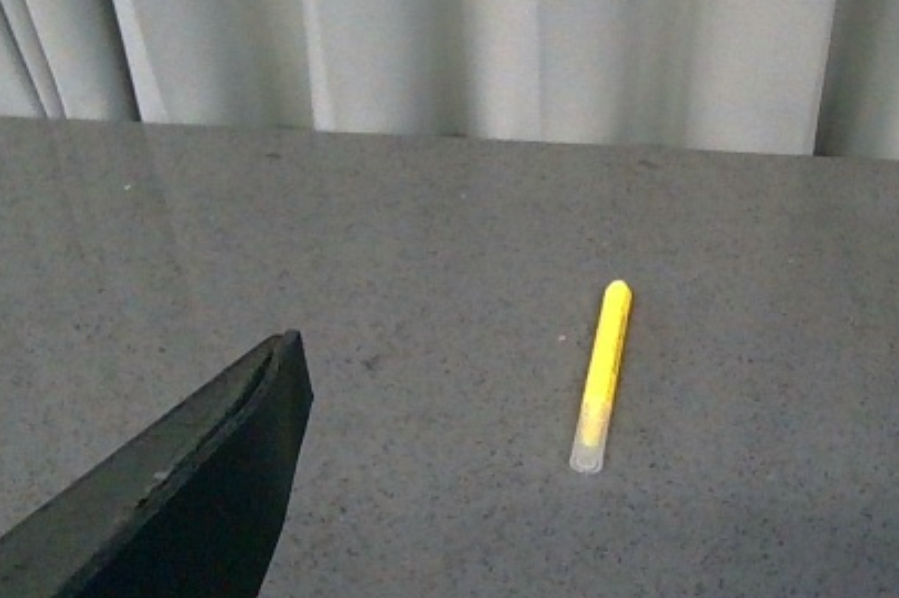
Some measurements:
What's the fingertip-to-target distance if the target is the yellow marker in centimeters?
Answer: Around 35.4 cm.
